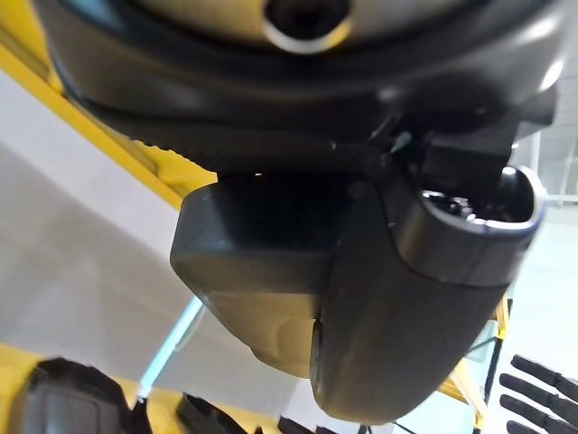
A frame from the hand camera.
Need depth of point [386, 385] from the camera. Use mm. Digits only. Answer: 80
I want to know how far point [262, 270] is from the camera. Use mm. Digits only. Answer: 77
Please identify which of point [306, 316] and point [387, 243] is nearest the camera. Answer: point [387, 243]
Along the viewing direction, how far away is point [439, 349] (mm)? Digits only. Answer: 68
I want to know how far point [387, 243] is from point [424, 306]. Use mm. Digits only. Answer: 17
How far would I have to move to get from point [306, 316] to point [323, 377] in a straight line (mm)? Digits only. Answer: 19
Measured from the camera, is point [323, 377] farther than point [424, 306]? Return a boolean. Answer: True
